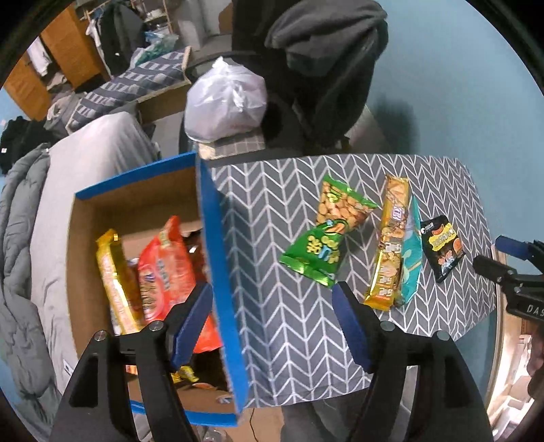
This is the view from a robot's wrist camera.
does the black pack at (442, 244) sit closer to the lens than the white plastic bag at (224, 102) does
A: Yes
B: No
A
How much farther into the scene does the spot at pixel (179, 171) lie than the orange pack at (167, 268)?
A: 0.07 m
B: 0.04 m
B
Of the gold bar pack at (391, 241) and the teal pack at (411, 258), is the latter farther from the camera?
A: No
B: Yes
A
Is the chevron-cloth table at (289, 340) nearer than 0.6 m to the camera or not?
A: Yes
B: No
A
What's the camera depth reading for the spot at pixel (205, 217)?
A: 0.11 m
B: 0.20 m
B
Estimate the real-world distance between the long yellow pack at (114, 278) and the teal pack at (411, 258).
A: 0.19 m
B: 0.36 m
B
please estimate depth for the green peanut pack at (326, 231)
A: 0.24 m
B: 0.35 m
A
